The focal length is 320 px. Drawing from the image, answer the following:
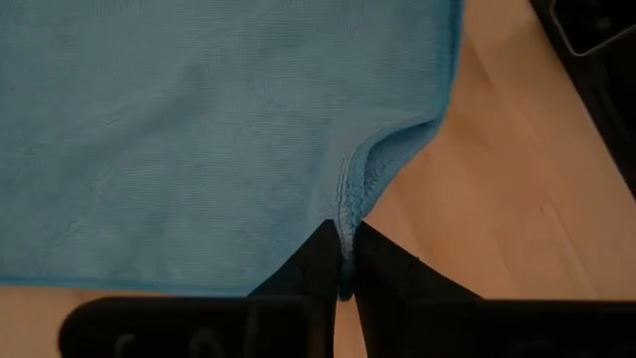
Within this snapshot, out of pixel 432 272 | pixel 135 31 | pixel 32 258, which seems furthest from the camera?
pixel 135 31

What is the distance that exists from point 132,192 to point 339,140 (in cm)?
11.3

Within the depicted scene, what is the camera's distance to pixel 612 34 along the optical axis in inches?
7.53

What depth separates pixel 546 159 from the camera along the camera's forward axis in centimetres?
20.5

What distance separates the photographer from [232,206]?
0.173 m

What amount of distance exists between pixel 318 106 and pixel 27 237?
0.163 meters

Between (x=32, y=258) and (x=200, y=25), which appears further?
(x=200, y=25)

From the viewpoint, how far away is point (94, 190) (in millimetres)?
166

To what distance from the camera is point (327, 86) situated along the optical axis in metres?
0.191

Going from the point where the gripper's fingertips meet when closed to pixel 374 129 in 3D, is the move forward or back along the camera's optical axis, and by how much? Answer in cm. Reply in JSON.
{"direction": "forward", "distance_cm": 7.2}

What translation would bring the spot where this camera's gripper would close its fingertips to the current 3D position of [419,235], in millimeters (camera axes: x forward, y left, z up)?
(77, -48, -12)

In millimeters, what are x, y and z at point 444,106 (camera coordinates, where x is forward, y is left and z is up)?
(196, -76, 46)

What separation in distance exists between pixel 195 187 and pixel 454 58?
0.175m

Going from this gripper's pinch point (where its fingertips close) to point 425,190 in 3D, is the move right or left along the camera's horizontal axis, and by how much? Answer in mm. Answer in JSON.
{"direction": "right", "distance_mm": 53}

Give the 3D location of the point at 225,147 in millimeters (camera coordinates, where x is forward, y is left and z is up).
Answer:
(178, 53, 19)

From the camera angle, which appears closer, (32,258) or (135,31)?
(32,258)

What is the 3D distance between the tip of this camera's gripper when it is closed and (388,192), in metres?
0.086

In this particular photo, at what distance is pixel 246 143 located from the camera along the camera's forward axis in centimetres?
18.0

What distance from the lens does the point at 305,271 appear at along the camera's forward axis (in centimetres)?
6.9

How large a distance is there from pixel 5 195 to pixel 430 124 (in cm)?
22.9

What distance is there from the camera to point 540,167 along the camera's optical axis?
0.669ft

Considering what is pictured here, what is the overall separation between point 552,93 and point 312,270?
8.99 inches

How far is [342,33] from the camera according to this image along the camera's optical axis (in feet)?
0.648

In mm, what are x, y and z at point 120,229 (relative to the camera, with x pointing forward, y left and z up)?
(163, 102, -24)

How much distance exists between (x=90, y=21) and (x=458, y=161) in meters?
0.230

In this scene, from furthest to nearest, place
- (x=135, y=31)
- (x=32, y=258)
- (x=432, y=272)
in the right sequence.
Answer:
1. (x=135, y=31)
2. (x=32, y=258)
3. (x=432, y=272)
